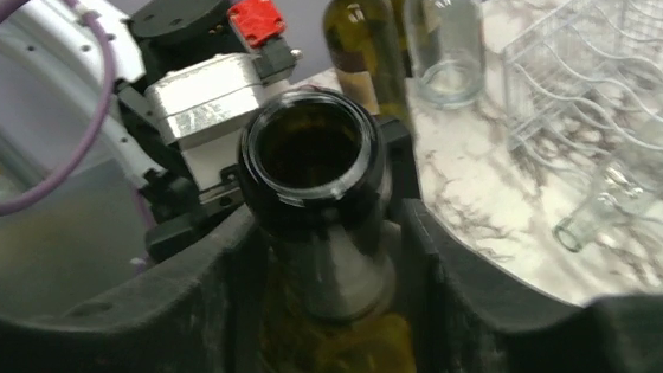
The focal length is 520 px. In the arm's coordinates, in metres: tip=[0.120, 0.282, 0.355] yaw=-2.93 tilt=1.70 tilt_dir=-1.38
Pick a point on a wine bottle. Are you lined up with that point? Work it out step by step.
Wine bottle: pixel (338, 368)
Where the gripper would land if lowered vertically: below the image
Error right in the image ≈ -0.010 m
Error up in the image ≈ -0.028 m, ignoring height (the point only appears above the landing spot because of the viewpoint)
Image right, in the arm's axes = (cos(yaw), sin(yaw)) = (cos(-2.93), sin(-2.93)) = (-0.978, -0.210)
Image up, in the arm's axes = (-sin(yaw), cos(yaw)) = (0.210, -0.978)
Move = error right × image right + error up × image up = -0.010 × (-0.978, -0.210) + (-0.028) × (0.210, -0.978) = (0.004, 0.029) m
New position = tip + move = (0.120, 0.282) + (0.004, 0.029) = (0.124, 0.311) m
Distance to move = √(0.004² + 0.029²) = 0.029 m
Lined up (within 0.02 m)? 0.029 ≥ 0.02, so no
